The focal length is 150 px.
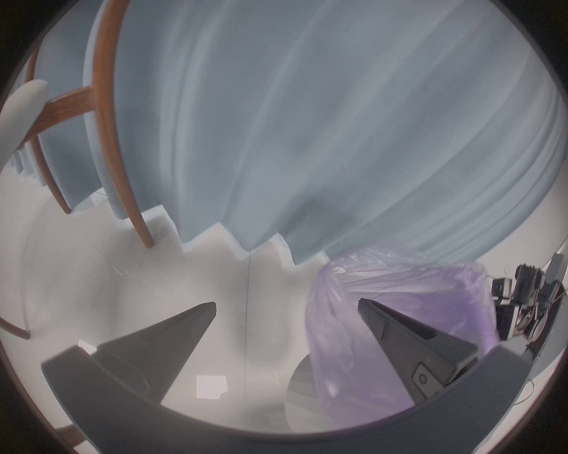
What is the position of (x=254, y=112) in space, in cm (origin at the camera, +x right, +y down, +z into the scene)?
(-4.9, -19.5, 21.9)

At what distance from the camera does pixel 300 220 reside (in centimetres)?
50.1

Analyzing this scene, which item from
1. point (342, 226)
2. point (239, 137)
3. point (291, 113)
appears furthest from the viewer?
point (342, 226)

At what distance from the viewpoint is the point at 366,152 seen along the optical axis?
0.993 feet

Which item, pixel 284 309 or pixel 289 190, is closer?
pixel 289 190

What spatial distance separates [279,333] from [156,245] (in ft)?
1.459

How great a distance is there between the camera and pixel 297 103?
0.195 meters

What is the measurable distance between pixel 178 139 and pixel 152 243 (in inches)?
12.94

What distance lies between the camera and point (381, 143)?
277mm

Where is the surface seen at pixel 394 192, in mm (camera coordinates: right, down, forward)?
(238, -75, 280)

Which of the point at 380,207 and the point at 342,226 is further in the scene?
the point at 342,226

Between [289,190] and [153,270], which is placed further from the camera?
[153,270]

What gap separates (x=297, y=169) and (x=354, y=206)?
196 mm

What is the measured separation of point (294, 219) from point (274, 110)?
34.5 centimetres

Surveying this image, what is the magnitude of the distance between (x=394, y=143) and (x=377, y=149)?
4.0cm

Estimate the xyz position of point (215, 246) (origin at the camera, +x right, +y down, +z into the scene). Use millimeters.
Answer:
(-218, 62, 459)

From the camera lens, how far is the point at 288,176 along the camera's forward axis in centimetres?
26.6

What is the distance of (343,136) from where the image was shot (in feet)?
0.635

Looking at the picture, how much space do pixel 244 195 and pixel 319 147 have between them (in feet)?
0.718

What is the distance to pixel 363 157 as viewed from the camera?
0.313m

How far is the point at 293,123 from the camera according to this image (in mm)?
214

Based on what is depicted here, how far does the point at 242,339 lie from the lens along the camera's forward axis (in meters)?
0.348

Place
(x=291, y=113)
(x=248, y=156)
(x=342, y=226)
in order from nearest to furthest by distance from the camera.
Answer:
(x=291, y=113) < (x=248, y=156) < (x=342, y=226)
